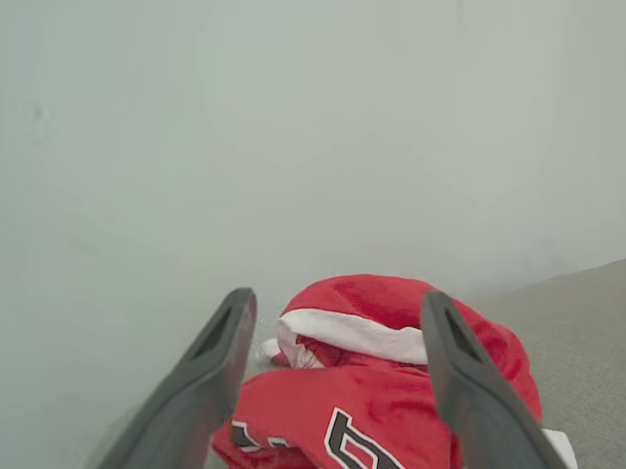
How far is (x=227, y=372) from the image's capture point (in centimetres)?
8.4

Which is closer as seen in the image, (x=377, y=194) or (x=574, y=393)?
(x=574, y=393)

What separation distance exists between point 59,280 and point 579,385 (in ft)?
1.929

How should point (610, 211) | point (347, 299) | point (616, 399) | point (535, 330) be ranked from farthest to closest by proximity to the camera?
point (610, 211) > point (535, 330) > point (616, 399) > point (347, 299)

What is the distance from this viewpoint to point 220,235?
62.0 centimetres

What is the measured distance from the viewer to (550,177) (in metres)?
0.886

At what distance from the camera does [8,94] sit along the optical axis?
0.489m

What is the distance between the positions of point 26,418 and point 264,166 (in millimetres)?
470

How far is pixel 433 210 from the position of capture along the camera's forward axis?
76.8cm

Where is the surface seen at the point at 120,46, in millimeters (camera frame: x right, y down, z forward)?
(-223, -219, 524)

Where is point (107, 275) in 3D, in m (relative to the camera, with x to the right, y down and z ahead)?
(-0.269, 0.055, 0.567)

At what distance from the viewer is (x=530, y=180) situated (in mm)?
860

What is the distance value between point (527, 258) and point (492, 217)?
0.172 metres

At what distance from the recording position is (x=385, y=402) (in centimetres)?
18.4

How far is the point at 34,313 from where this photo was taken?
54.0cm

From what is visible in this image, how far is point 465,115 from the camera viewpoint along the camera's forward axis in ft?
2.451

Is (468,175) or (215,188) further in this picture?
(468,175)

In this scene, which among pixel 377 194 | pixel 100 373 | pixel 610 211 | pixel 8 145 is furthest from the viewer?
pixel 610 211

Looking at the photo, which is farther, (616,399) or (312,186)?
(312,186)

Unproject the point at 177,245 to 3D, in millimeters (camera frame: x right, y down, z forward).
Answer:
(-186, 16, 597)

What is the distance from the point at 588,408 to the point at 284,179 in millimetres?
479

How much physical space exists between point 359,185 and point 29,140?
44.0 cm

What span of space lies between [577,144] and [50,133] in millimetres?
967
